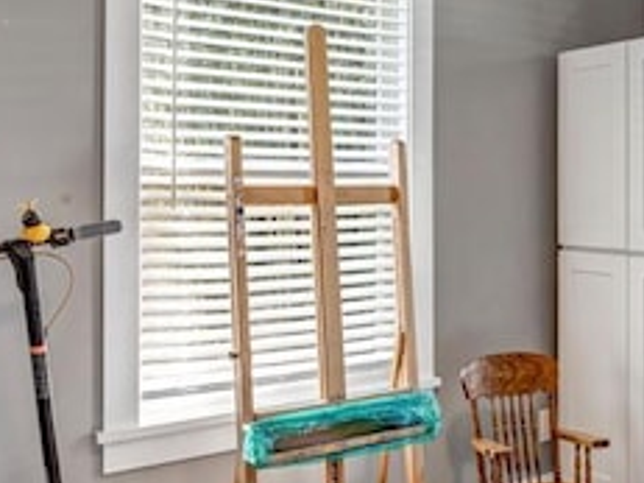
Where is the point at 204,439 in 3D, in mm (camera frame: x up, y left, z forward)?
(-657, 359, 3188)

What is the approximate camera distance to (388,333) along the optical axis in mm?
3487

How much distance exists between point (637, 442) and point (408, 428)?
3.62 ft

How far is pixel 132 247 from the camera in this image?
3051 millimetres

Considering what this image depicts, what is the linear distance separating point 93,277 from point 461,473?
165 centimetres

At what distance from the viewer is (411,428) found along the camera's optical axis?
290 cm

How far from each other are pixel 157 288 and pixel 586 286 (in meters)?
1.71

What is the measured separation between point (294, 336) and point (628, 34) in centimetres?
217

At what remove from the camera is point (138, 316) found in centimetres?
307

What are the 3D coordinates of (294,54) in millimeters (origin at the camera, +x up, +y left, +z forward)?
(674, 84, 3263)

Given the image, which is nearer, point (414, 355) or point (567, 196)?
point (414, 355)

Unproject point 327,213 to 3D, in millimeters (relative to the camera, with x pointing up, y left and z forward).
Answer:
(95, -33, 3017)

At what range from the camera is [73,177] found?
2.99 m

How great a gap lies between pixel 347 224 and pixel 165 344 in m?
0.77

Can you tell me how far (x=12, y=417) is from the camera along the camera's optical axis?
9.66ft

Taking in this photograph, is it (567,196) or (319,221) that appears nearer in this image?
(319,221)

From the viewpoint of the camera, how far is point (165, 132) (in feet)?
10.1

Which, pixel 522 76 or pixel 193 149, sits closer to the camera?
pixel 193 149

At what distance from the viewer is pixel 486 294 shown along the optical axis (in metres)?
3.69

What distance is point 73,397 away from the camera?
3.03 metres

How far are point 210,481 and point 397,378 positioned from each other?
703mm
